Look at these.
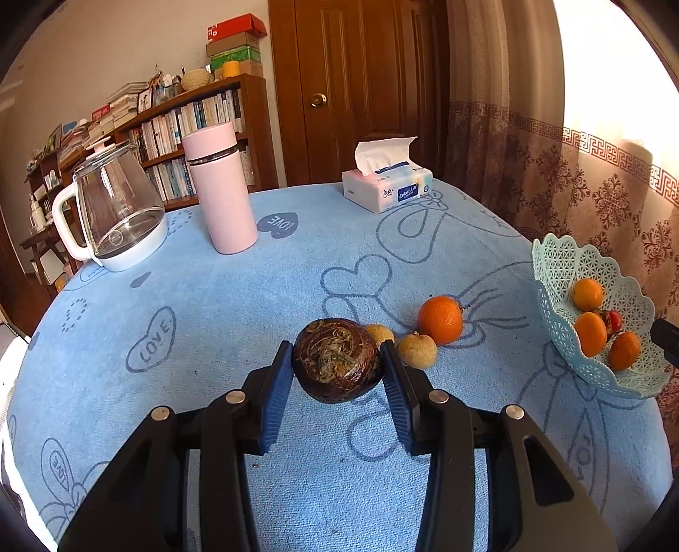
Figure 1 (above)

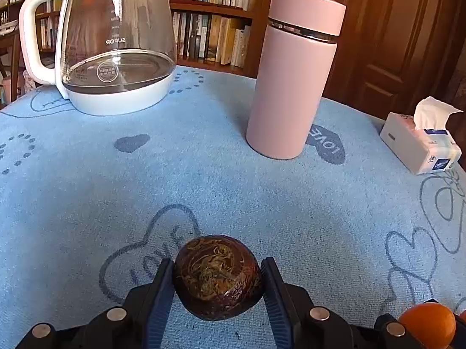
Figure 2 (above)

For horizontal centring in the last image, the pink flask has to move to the left.
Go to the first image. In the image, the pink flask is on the left.
